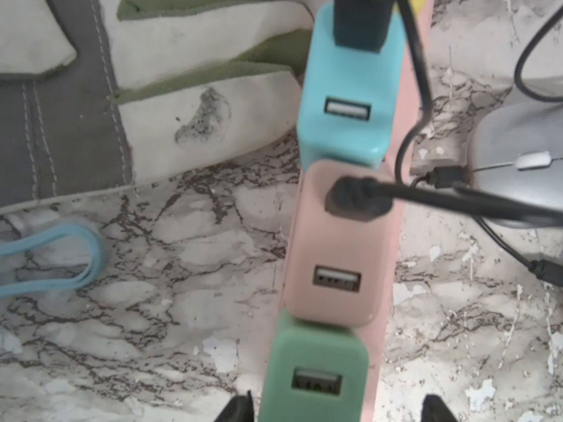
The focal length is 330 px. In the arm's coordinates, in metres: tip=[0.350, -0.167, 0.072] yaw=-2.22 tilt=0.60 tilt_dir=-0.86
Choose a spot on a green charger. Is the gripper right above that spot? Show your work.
Green charger: pixel (313, 379)
Spot straight below the gripper: (331, 408)
Error right in the image ≈ -0.006 m
Error up in the image ≈ 0.012 m
Image right, in the arm's axes = (cos(yaw), sin(yaw)) = (cos(-2.22), sin(-2.22)) = (-0.605, -0.797)
Image up, in the arm's axes = (-sin(yaw), cos(yaw)) = (0.797, -0.605)
Move = error right × image right + error up × image up = -0.006 × (-0.605, -0.797) + 0.012 × (0.797, -0.605) = (0.013, -0.002) m
Goal = tip + move = (0.350, -0.167) + (0.013, -0.002) = (0.363, -0.169) m
Distance to move = √(0.013² + (-0.002)²) = 0.013 m
Lined up (within 0.02 m)? 0.013 < 0.02, so yes
